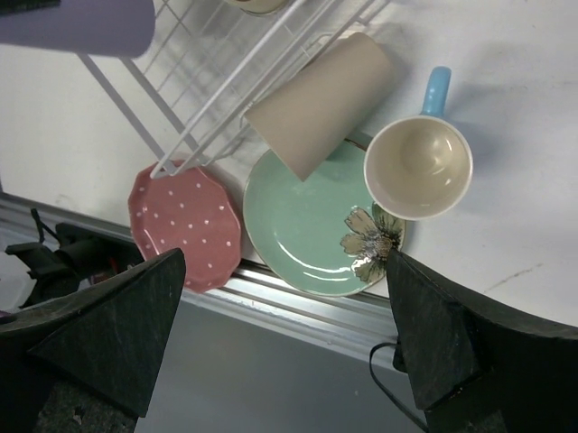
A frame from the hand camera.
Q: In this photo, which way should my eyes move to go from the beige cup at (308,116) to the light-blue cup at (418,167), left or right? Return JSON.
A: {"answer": "right"}
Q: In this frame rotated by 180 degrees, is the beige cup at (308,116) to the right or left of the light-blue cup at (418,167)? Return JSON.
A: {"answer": "right"}
